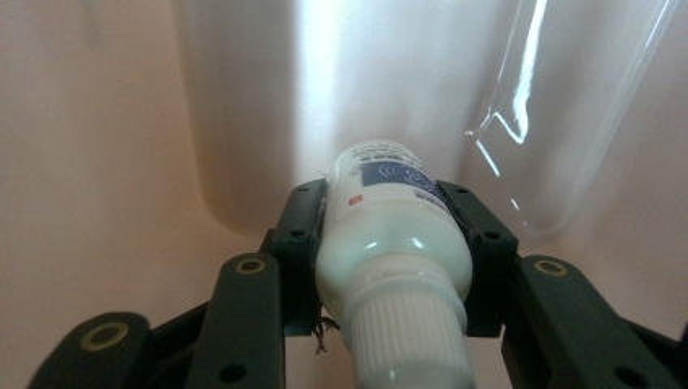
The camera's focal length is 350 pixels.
<question>Find the distance between the point at (x=620, y=73) and the camera. Use a full sentence.</question>
<answer>Measured from the camera, the point at (x=620, y=73) is 0.106 m away.</answer>
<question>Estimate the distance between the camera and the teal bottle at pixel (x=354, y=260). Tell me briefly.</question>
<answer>I can't spot any teal bottle.</answer>
